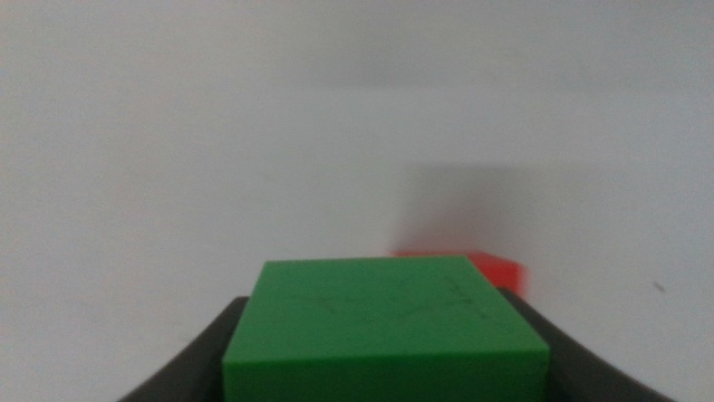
The camera is separated from point x=504, y=308 by 10.2 cm.
The distance between the camera and the green cube at pixel x=384, y=328 comes out to 8.7 cm.
The distance separating the green cube at pixel x=384, y=328 and point x=126, y=40 is roughly 22.1 cm.
The distance between the lens and point x=126, y=40 is 24.5 cm.
Taking depth into account, point x=228, y=59 and point x=177, y=293 are 11.7 cm apart.
Along the camera's viewing axis, point x=317, y=39 is 25.2 cm out.
